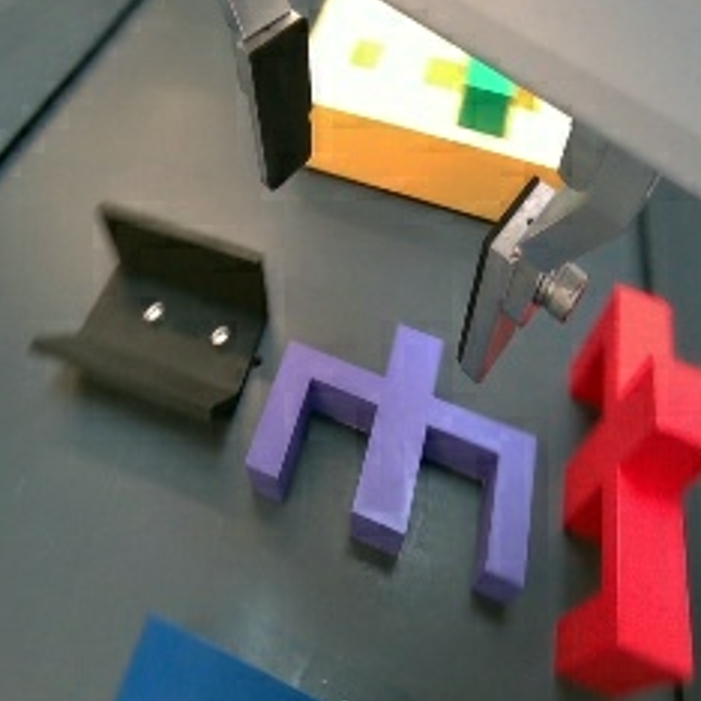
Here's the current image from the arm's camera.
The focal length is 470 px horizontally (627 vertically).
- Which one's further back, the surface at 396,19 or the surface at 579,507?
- the surface at 396,19
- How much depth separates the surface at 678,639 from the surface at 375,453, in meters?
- 0.070 m
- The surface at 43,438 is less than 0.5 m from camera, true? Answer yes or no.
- yes
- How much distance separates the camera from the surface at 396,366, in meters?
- 0.293 m
